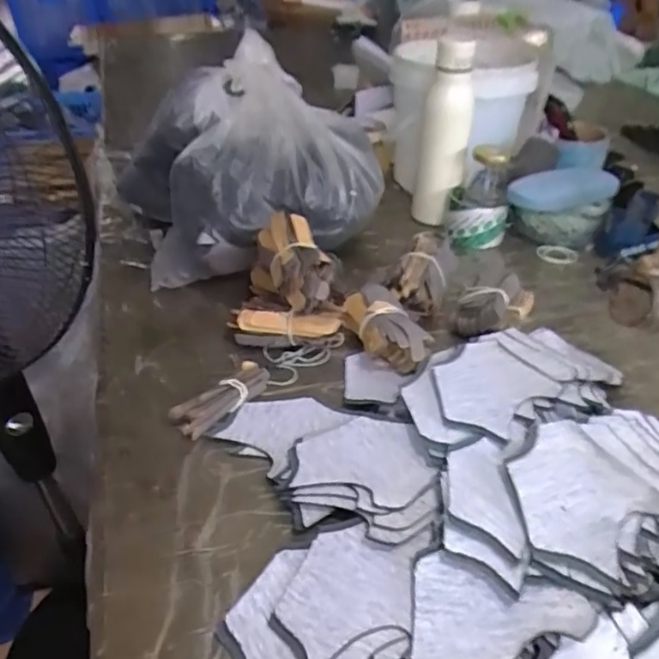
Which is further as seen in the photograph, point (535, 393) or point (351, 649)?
point (535, 393)

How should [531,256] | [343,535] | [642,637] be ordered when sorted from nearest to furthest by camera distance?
[642,637] < [343,535] < [531,256]

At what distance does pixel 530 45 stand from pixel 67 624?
1.194 metres

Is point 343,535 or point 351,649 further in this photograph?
point 343,535

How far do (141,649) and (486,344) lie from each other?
0.391 metres

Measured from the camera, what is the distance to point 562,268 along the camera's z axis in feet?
2.581

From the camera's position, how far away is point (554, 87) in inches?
34.36

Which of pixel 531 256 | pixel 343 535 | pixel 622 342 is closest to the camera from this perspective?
pixel 343 535

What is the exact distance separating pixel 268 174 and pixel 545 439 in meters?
0.393

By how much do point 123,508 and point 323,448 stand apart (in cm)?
16.0

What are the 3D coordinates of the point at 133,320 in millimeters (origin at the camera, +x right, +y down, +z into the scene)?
(-211, -10, 651)

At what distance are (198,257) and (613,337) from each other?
1.523ft

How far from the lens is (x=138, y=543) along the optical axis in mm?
430

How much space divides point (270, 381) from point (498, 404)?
209 mm

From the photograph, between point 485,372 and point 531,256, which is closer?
point 485,372

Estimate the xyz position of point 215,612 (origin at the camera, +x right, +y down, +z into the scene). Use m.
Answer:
(-0.074, 0.183, 0.391)

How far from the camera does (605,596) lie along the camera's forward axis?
1.183 ft

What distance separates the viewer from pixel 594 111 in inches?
53.68

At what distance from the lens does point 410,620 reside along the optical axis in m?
0.372

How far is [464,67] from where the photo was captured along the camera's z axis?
2.513ft

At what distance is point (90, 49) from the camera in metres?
1.743

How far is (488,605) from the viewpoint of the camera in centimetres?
37.1

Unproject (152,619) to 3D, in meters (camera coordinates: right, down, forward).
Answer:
(-0.114, 0.186, 0.387)
